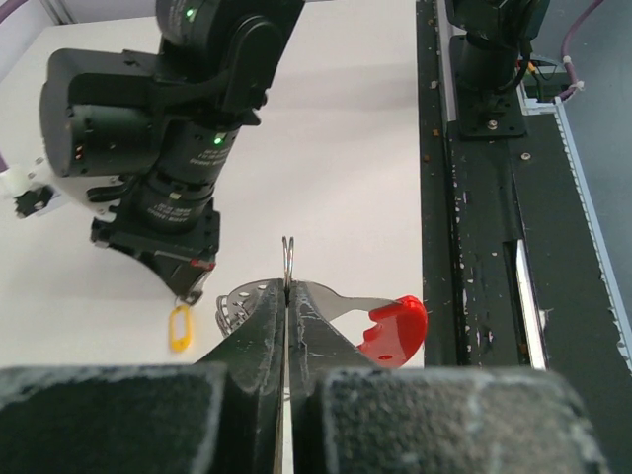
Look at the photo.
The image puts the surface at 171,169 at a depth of 28.7 centimetres.
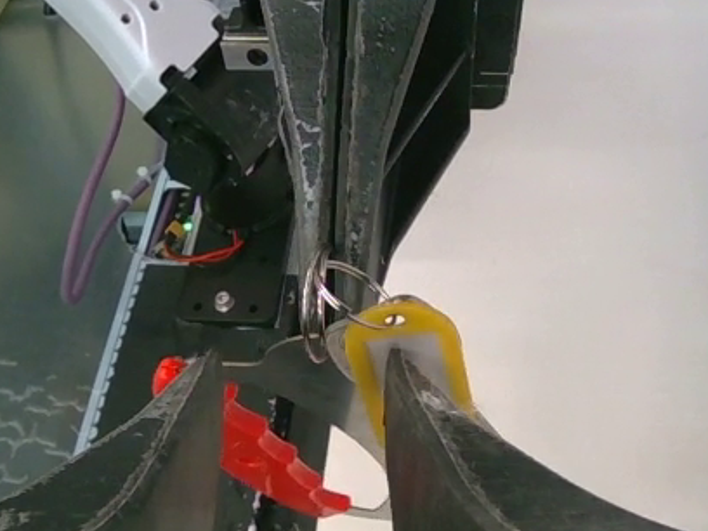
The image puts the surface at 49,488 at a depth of 8.2 centimetres.
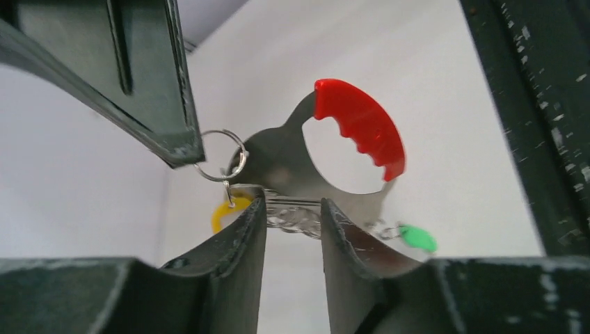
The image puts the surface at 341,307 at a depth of 8.6 centimetres.
